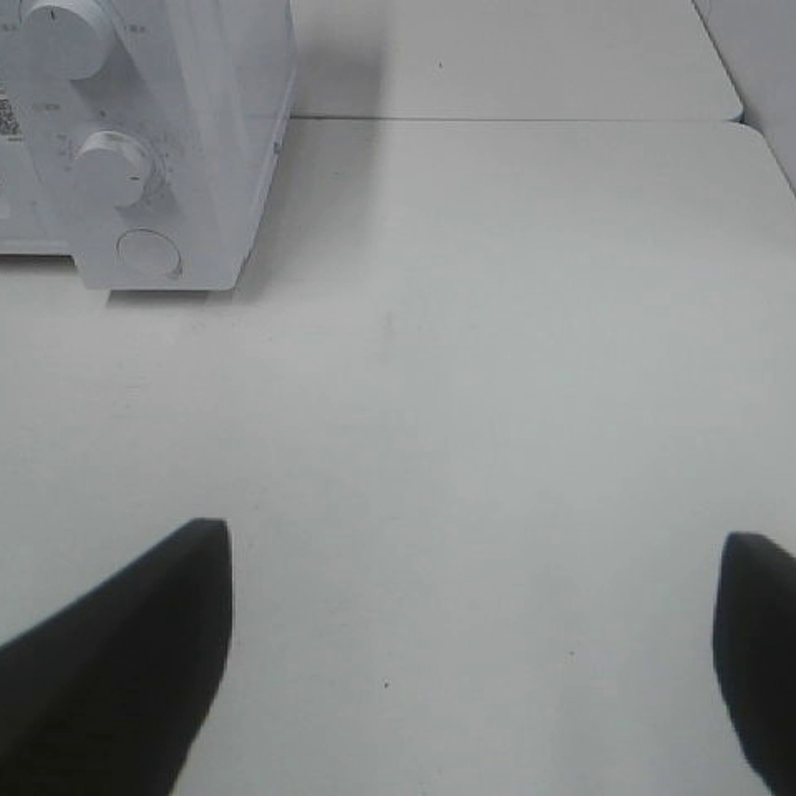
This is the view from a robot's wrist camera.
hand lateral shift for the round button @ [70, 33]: Left: 7.4 inches.
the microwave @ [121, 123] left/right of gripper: Left.
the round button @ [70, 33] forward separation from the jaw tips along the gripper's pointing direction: 12.6 inches.
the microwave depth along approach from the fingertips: 14.0 inches.
